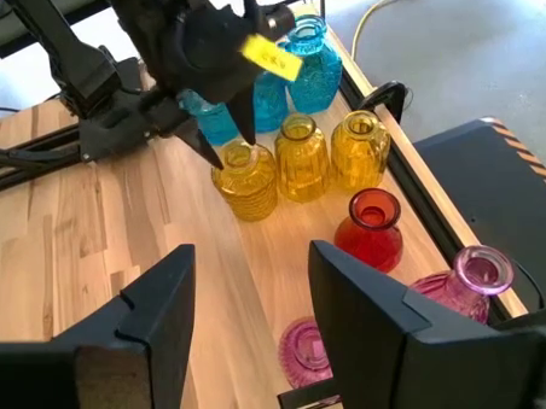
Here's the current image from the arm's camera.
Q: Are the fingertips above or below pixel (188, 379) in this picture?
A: The fingertips appear above pixel (188, 379) in the picture.
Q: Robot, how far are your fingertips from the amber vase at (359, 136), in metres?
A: Around 0.329m, I'd say.
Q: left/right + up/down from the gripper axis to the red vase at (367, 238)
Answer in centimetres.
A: The alignment correction needed for the red vase at (367, 238) in the tool frame is 13.1cm to the right and 11.5cm down.
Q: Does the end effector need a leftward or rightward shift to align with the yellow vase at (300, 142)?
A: Going by the photo, right.
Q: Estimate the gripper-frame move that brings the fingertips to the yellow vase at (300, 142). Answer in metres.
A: It's 0.074m to the right, 0.038m down and 0.297m forward.
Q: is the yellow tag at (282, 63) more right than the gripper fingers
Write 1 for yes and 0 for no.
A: 1
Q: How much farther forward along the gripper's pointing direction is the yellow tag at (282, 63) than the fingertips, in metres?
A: Around 0.187m forward.
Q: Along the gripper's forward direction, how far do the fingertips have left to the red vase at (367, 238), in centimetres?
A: I'd say 23.5cm.
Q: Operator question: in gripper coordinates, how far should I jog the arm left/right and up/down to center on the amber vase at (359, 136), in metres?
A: To center the amber vase at (359, 136) on the tool axis, the gripper moves 0.134m to the right and 0.032m down.
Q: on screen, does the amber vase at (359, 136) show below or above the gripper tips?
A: The amber vase at (359, 136) appears above the gripper tips in the image.
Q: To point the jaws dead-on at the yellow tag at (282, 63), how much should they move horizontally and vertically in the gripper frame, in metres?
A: In the gripper's frame, pointing the fingers straight at the yellow tag at (282, 63) calls for a shift of 0.034m to the right and 0.044m up.
